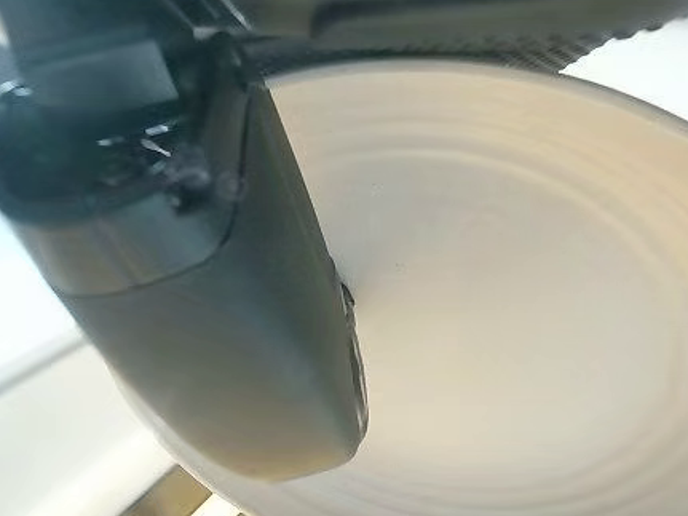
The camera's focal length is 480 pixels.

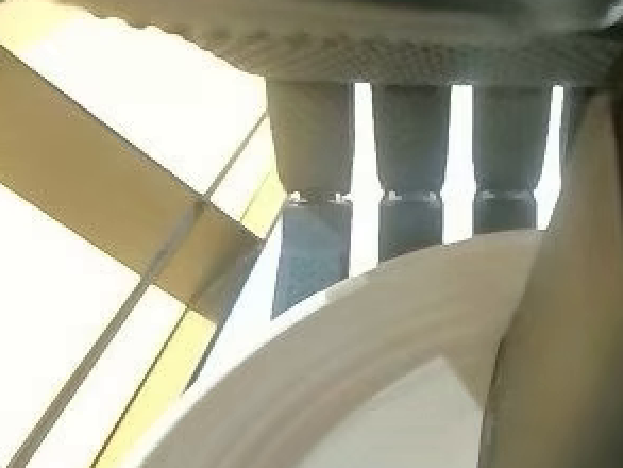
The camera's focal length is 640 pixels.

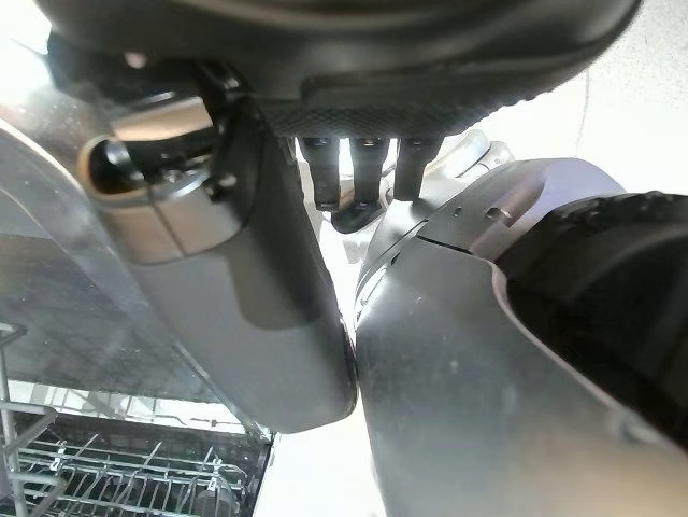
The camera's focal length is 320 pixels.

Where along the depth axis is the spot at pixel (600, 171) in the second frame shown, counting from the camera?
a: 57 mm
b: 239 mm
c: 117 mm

a: 57 mm

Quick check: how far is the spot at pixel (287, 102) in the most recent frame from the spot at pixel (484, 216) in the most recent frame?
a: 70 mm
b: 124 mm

a: 70 mm

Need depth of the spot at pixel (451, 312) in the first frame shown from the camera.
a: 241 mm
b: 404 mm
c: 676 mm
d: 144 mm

d: 144 mm

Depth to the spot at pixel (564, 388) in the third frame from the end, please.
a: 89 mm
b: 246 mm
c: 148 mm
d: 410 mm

c: 148 mm

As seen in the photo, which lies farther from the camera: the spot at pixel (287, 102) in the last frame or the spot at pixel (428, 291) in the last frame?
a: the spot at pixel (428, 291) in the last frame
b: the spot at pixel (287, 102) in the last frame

a: the spot at pixel (428, 291) in the last frame

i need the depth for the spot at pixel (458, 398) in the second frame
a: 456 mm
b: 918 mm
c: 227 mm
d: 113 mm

d: 113 mm

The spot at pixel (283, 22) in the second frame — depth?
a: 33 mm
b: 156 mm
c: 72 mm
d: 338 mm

c: 72 mm

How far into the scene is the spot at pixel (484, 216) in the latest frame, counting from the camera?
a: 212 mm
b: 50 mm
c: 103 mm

c: 103 mm

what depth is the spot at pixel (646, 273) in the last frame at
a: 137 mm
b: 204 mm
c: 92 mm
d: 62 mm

d: 62 mm

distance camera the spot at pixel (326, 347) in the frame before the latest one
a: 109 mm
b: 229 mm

a: 109 mm

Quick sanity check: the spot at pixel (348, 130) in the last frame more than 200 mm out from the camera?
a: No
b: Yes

a: No

